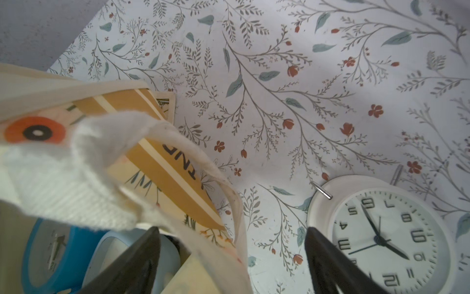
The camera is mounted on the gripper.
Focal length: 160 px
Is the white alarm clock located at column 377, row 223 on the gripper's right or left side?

right

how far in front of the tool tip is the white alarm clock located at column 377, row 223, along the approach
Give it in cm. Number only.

5.1

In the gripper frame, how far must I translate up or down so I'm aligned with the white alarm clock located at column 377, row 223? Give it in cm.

4.9 down

